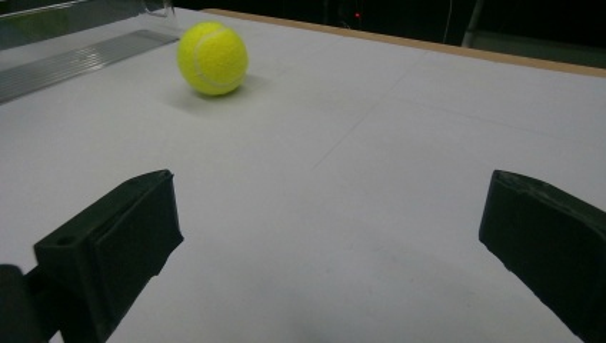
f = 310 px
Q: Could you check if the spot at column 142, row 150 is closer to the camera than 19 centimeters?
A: nope
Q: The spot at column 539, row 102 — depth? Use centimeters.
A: 28.7 centimeters
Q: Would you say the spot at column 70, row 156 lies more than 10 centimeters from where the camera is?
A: yep
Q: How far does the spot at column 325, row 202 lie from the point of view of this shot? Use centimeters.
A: 19.4 centimeters
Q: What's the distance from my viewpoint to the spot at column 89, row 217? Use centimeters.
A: 6.4 centimeters
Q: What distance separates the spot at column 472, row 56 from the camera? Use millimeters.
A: 394 millimeters
